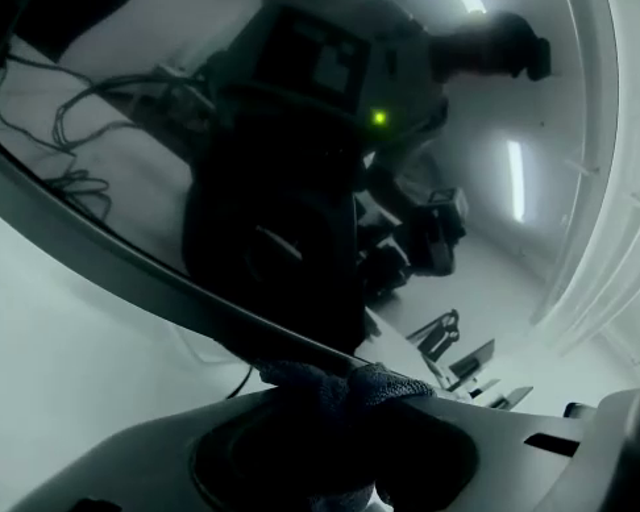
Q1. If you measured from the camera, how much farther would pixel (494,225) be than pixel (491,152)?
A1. ~189 millimeters.

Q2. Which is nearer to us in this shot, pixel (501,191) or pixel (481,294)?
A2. Pixel (501,191).

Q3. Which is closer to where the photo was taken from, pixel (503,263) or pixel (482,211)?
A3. Pixel (482,211).

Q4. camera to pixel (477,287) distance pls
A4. ~930 millimeters.

